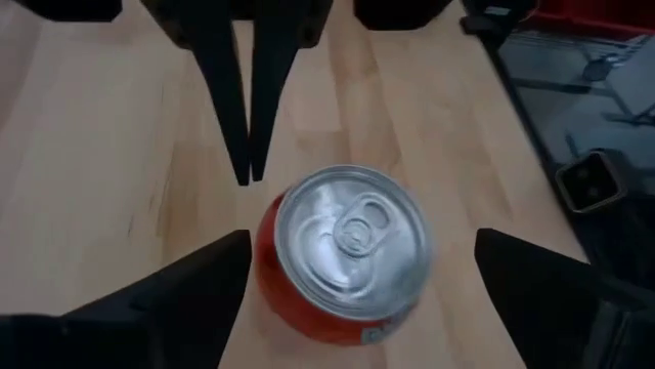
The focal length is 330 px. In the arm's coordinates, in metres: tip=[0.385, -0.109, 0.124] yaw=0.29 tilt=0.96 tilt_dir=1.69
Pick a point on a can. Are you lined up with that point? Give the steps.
Can: at (348, 246)
Spot straight below the gripper: (356, 251)
Gap right in the image ≈ -0.003 m
Gap up in the image ≈ 0.002 m
Image right, in the arm's axes = (cos(yaw), sin(yaw)) = (cos(0.29), sin(0.29)) = (0.958, 0.286)
Image up, in the arm's axes = (-sin(yaw), cos(yaw)) = (-0.286, 0.958)
Move = gap right × image right + gap up × image up = -0.003 × (0.958, 0.286) + 0.002 × (-0.286, 0.958) = (-0.003, 0.001) m
New position = tip + move = (0.385, -0.109) + (-0.003, 0.001) = (0.382, -0.108) m
Length of the move = √((-0.003)² + 0.001²) = 0.003 m
Lined up (within 0.02 m)? 0.003 < 0.02, so yes
